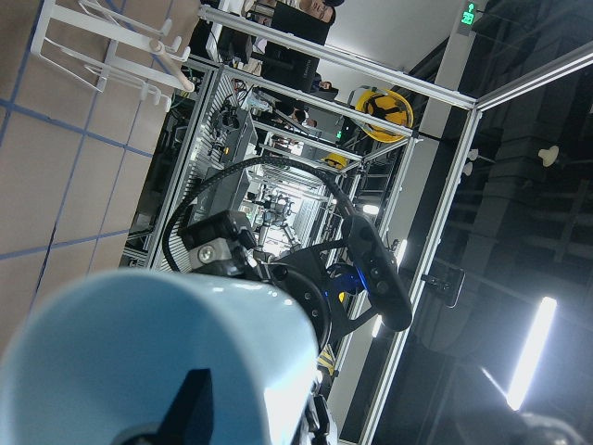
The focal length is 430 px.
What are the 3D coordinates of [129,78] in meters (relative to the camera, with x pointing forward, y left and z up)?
(0.898, 0.355, 0.305)

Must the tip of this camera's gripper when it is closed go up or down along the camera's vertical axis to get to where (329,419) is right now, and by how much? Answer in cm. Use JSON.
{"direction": "down", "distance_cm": 7.1}

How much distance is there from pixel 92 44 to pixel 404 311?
75.9cm

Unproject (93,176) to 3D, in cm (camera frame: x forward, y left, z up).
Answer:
(95.8, 45.9, 10.6)

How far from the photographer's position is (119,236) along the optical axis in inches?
49.34

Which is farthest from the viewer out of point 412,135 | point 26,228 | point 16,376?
point 412,135

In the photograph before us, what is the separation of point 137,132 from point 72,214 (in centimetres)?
31.7

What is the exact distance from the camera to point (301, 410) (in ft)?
0.589

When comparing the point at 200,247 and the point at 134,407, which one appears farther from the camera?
the point at 200,247

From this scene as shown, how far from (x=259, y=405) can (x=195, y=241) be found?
0.108 meters

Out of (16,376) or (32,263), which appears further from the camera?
(32,263)

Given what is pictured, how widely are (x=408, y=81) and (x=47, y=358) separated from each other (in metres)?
1.322

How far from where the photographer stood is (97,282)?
16.1cm

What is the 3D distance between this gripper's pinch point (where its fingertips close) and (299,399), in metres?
0.023

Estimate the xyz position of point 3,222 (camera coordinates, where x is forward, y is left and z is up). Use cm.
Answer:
(68.4, 47.3, 0.2)

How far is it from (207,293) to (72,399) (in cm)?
6.2

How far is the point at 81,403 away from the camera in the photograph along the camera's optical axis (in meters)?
0.159

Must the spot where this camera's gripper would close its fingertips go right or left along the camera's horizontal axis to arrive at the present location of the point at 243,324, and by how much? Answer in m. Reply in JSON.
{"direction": "left", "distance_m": 0.032}

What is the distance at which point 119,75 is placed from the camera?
880 millimetres

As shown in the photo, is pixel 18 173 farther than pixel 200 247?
Yes

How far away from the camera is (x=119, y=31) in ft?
2.038

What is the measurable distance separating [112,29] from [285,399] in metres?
0.637

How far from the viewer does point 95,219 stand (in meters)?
1.045

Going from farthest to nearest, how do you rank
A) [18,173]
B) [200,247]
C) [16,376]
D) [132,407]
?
1. [18,173]
2. [200,247]
3. [132,407]
4. [16,376]

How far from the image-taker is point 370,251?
312mm

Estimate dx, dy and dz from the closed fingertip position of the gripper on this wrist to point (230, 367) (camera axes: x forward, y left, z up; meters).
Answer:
(0.015, 0.040, -0.001)

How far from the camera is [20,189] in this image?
0.704m
